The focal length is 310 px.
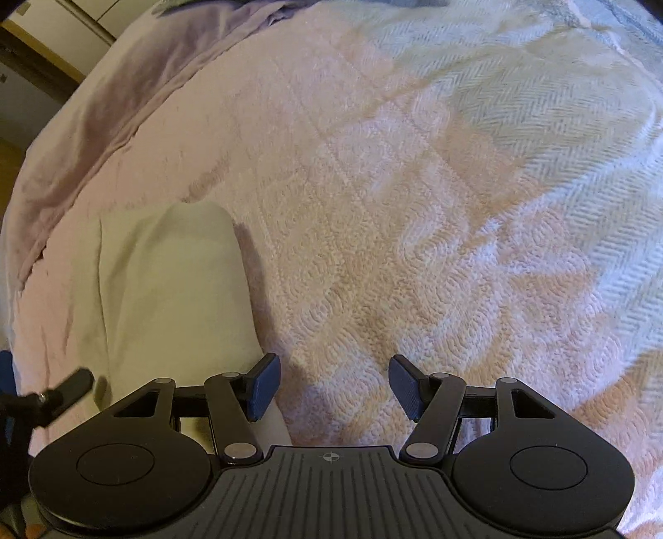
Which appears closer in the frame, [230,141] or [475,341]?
[475,341]

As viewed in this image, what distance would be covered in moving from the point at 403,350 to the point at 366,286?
4.0 cm

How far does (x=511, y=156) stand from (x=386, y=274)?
117 millimetres

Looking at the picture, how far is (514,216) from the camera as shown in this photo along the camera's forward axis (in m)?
0.151

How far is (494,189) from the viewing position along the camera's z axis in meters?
0.161

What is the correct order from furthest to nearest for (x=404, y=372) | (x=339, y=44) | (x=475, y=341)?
(x=339, y=44) → (x=475, y=341) → (x=404, y=372)

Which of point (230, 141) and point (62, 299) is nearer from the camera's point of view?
point (230, 141)

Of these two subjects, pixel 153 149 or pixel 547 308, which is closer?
pixel 547 308

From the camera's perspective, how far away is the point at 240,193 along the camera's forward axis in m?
0.235

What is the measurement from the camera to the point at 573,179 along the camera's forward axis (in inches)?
5.50

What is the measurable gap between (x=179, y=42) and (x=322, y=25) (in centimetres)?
23.4

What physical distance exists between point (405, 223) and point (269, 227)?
3.69 inches

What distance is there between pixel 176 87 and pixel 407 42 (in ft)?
1.132

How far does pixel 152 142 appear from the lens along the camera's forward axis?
0.339 meters

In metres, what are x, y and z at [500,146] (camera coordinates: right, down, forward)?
(0.116, -0.094, 0.167)

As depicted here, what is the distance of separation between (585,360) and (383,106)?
222mm

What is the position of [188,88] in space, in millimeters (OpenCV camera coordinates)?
(-198, -286, 346)

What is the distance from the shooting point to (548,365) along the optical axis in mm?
122

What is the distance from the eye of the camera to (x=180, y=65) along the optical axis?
0.352 meters

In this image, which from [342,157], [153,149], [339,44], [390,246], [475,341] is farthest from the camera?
[153,149]

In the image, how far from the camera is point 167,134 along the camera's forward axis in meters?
0.327

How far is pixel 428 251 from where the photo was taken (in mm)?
162

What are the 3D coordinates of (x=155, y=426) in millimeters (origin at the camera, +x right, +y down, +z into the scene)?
(-41, 34, 61)
